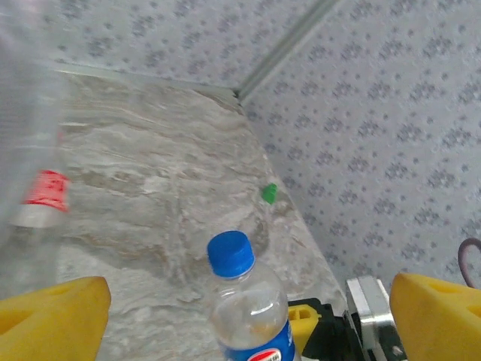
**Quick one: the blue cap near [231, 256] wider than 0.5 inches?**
Yes.

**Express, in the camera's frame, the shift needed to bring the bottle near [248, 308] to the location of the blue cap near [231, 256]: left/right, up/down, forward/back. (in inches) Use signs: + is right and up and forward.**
-0.4, +1.6, -0.5

